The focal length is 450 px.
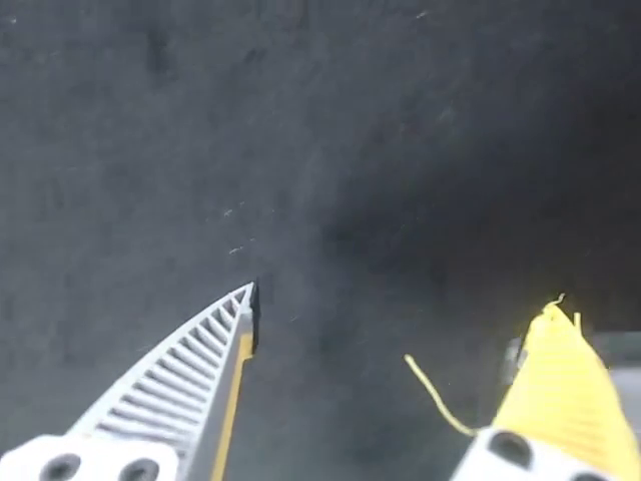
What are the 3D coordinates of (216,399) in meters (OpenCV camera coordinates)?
(-0.019, 0.034, 0.093)

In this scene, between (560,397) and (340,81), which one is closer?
(560,397)

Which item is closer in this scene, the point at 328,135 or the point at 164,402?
the point at 164,402

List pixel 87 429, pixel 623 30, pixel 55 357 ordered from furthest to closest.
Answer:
1. pixel 55 357
2. pixel 623 30
3. pixel 87 429

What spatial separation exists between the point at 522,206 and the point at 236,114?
95mm

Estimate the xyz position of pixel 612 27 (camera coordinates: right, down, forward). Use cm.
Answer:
(8.6, -5.9, 12.9)

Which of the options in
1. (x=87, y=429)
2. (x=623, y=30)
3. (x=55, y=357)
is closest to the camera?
(x=87, y=429)

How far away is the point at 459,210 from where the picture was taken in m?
0.14

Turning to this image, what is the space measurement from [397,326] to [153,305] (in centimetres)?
8.8

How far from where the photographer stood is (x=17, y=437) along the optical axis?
192mm

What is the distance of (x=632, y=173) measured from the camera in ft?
0.43

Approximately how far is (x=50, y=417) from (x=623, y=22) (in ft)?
0.80

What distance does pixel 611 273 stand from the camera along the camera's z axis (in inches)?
5.36

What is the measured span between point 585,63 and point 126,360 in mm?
183

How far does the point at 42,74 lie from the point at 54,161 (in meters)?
0.03

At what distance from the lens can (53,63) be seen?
161mm

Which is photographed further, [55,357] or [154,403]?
[55,357]

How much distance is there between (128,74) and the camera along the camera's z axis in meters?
0.16

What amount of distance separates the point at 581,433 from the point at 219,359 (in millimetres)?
72

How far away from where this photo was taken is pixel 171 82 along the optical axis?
6.07 inches

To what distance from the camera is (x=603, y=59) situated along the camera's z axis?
5.13 inches

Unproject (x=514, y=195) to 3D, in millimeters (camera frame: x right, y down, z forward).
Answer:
(62, -12, 139)

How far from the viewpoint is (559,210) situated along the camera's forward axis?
5.39 inches
